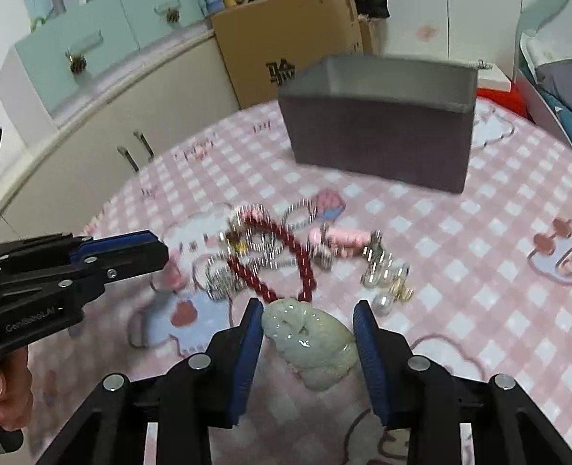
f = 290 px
Tell me whether the pale green jade pendant @ <312, 347> is closer to the camera than the open grey fabric box @ <380, 133>.
yes
depth check: the spot at pixel <355, 131> vs the pink checked cloth @ <474, 257>, which is farther
the spot at pixel <355, 131>
closest to cam between the spot at pixel <329, 416> and the spot at pixel <185, 303>?
the spot at pixel <329, 416>
